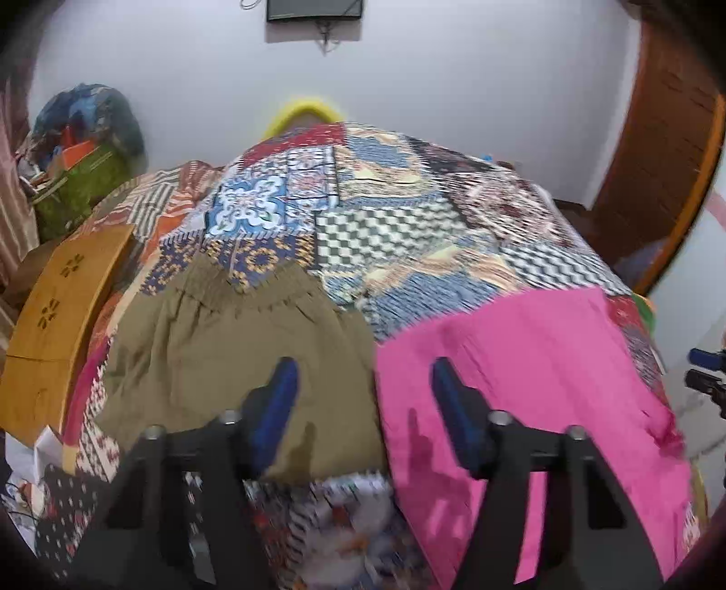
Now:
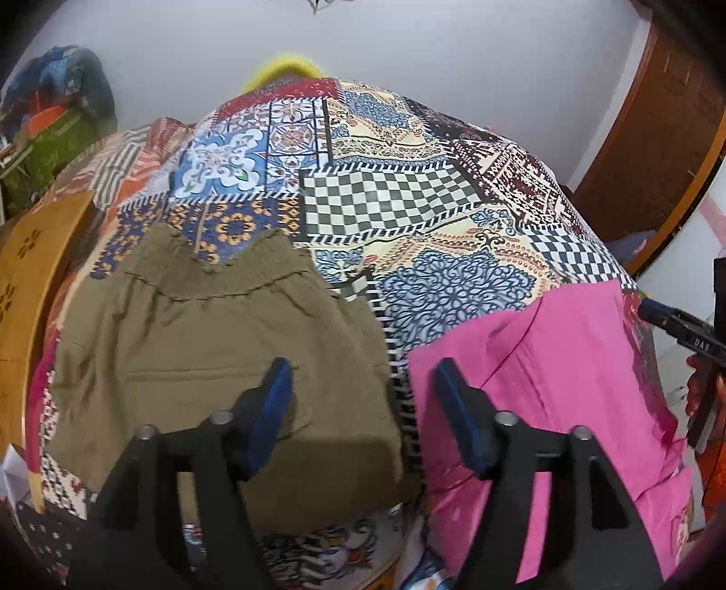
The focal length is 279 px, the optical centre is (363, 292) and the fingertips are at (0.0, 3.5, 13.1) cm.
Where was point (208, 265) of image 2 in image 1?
[239, 288]
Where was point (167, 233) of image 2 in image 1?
[208, 261]
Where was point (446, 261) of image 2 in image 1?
[428, 281]
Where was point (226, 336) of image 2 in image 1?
[252, 336]
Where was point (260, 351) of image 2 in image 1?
[278, 348]
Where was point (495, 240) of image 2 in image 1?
[472, 260]
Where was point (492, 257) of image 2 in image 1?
[467, 274]
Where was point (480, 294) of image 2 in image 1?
[452, 304]
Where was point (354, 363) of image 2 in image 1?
[348, 361]
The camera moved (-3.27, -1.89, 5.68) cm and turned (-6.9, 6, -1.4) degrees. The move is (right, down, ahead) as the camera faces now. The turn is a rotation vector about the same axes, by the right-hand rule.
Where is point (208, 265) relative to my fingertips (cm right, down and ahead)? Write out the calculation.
In image 1: (239, 288)
Lens distortion: too large to triangulate
Depth ≈ 20.4 cm
Right of the camera ≈ -12.8 cm
Down from the camera ≈ -2.2 cm
From the fingertips = (right, down, depth) − fingertips = (-12.8, -2.2, 20.4) − (0.0, 3.5, 13.1) = (-12.8, -5.7, 7.3) cm
Would the fingertips close on that exact spot? no
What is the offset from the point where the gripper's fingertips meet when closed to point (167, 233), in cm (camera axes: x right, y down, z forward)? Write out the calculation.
In image 1: (208, 261)
Lens distortion: too large to triangulate
Depth ≈ 17.3 cm
Right of the camera ≈ -15.2 cm
Down from the camera ≈ -4.6 cm
From the fingertips = (right, down, depth) − fingertips = (-15.2, -4.6, 17.3) − (0.0, 3.5, 13.1) = (-15.2, -8.1, 4.2) cm
Would the fingertips close on that exact spot? no
